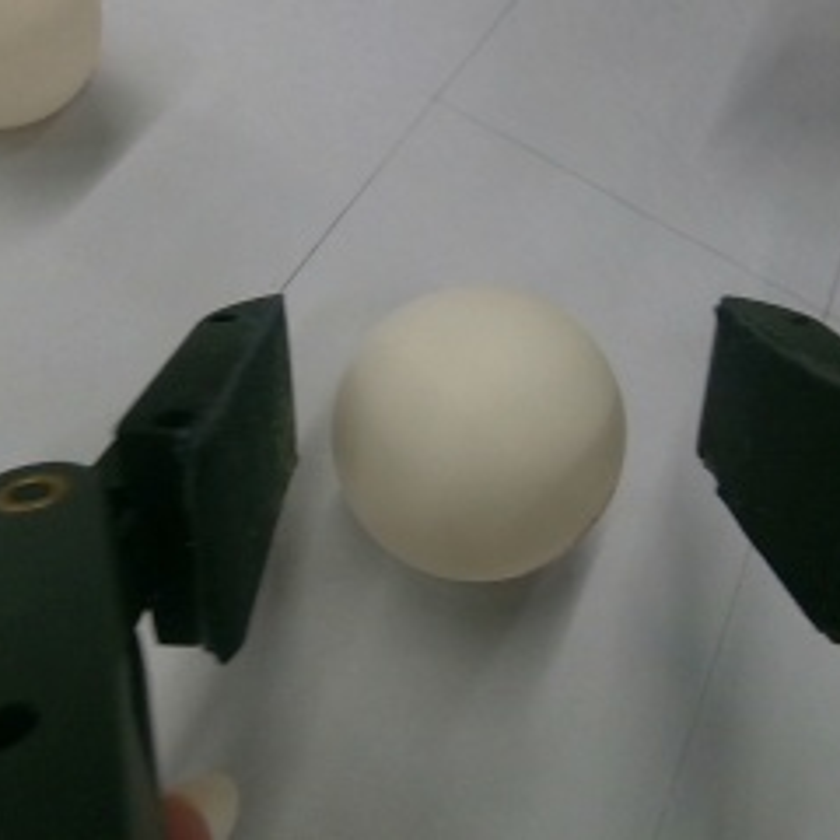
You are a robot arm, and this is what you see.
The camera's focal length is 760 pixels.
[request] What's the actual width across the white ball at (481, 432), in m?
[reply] about 0.037 metres
